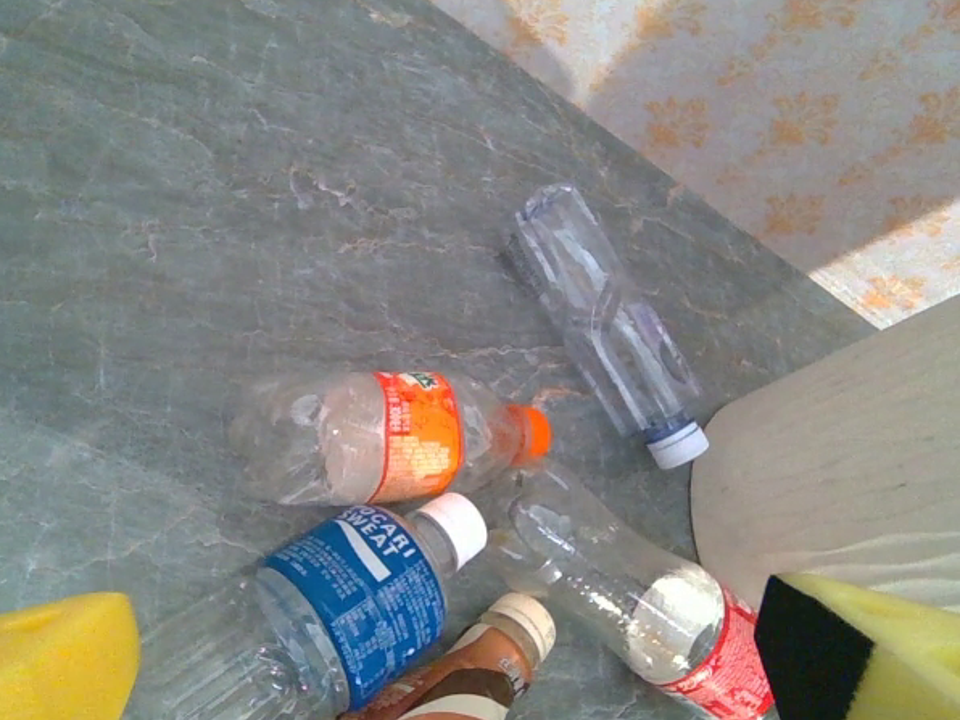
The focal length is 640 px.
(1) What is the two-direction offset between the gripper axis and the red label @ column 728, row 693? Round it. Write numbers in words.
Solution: right: thirteen centimetres, down: nineteen centimetres
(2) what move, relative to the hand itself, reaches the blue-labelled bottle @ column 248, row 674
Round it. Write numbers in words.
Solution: left: six centimetres, down: ten centimetres, forward: seven centimetres
